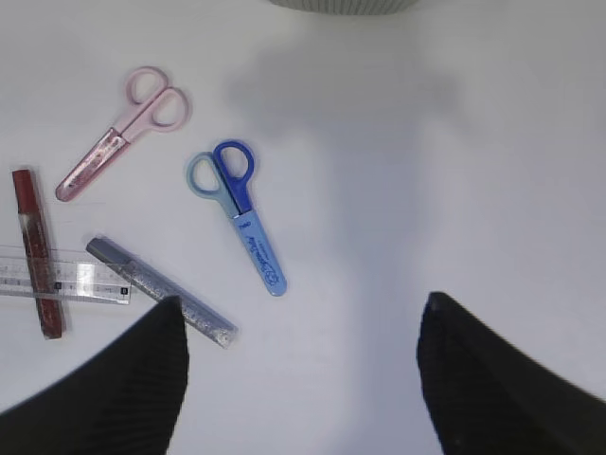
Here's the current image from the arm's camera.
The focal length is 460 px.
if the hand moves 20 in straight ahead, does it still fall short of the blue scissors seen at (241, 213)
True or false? false
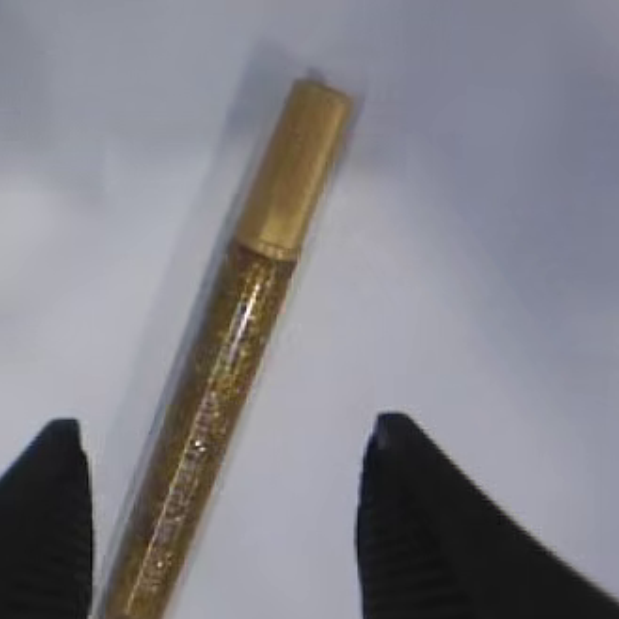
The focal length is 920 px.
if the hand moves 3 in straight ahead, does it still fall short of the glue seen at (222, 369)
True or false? false
